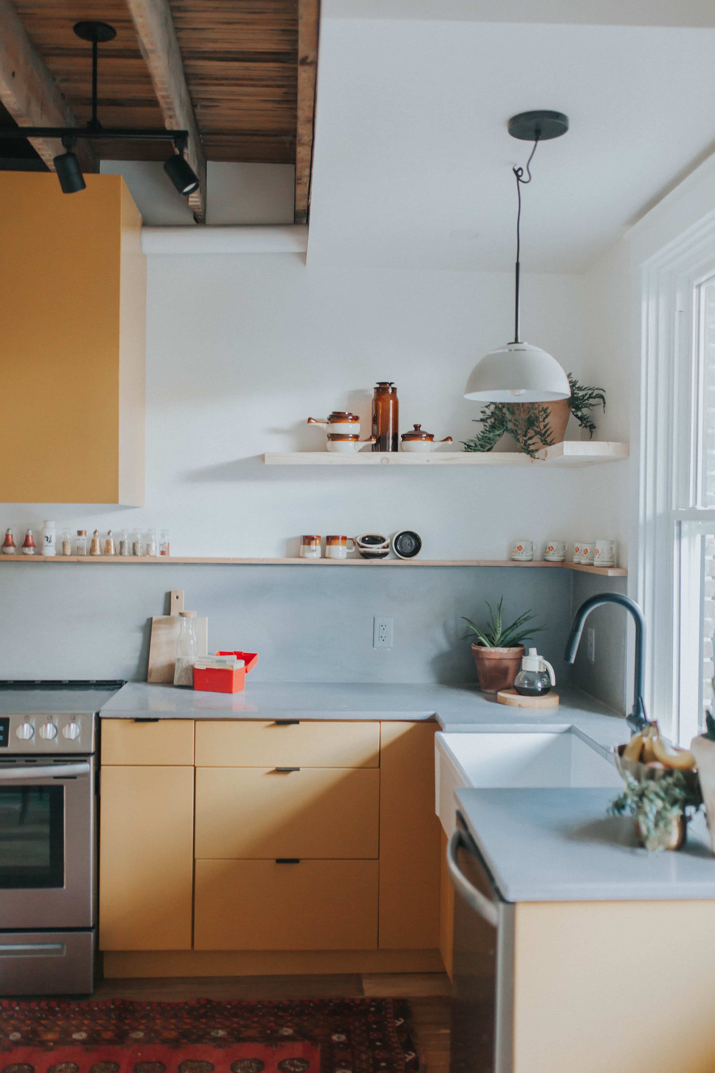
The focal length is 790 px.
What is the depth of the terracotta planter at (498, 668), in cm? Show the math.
Edges: (471, 651), (525, 651)
Physical size ≈ 20.0 cm
Apparent size = 525 - 471 = 54 px
Distance = focal length · physical size / apparent size = 790 · 20.0 / 54 = 292.6 cm
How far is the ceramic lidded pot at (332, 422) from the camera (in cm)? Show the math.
Edges: (307, 422), (359, 423)
Physical size ≈ 20.0 cm
Apparent size = √((359 - 307)² + (423 - 422)²) = 52 px
Distance = focal length · physical size / apparent size = 790 · 20.0 / 52 = 303.8 cm
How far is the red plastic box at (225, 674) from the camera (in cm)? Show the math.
Edges: (194, 664), (256, 663)
Physical size ≈ 22.5 cm
Apparent size = √((256 - 194)² + (664 - 663)²) = 62 px
Distance = focal length · physical size / apparent size = 790 · 22.5 / 62 = 286.7 cm
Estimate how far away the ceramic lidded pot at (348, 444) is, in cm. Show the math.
Edges: (327, 440), (375, 442)
Physical size ≈ 18.3 cm
Apparent size = √((375 - 327)² + (442 - 440)²) = 48 px
Distance = focal length · physical size / apparent size = 790 · 18.3 / 48 = 301.2 cm
